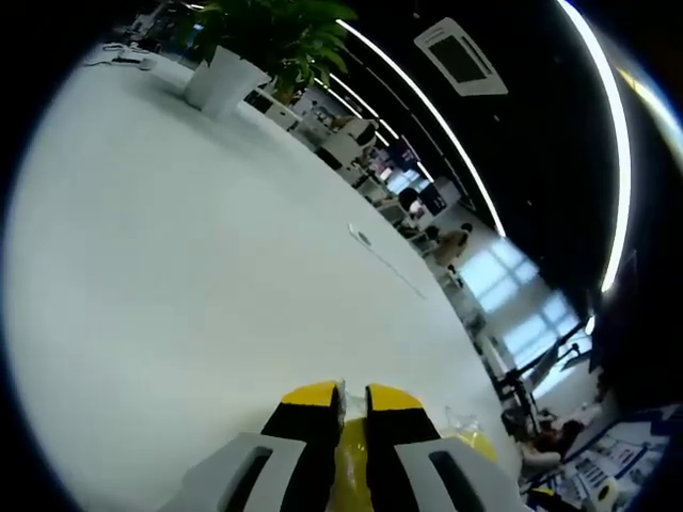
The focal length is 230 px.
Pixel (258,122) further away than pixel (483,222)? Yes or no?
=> no
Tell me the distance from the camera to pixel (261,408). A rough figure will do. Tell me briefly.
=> Roughly 0.1 m.
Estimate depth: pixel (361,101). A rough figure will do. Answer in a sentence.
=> The camera is 4.5 m from pixel (361,101).
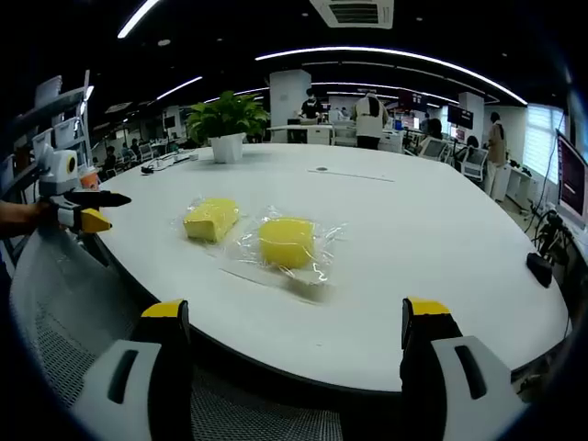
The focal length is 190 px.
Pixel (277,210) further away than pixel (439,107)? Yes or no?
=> no
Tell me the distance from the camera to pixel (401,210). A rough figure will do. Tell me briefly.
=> Roughly 0.4 m.
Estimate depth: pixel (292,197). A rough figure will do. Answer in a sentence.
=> The camera is 0.5 m from pixel (292,197).
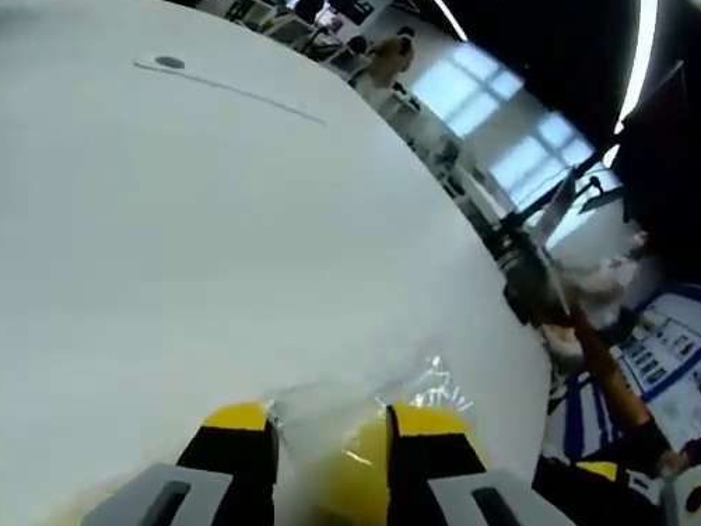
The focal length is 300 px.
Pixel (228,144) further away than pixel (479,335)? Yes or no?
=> no
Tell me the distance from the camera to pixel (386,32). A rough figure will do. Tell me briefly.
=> Roughly 4.3 m.
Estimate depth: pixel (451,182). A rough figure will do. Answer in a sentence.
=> The camera is 2.1 m from pixel (451,182).
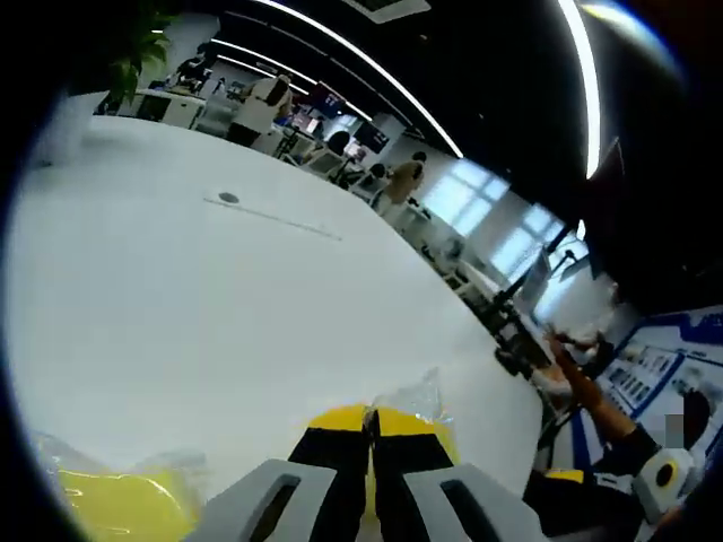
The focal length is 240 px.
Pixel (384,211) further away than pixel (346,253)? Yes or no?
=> yes
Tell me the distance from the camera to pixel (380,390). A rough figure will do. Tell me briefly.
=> Roughly 0.2 m.
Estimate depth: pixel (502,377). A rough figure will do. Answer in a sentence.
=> The camera is 0.5 m from pixel (502,377).
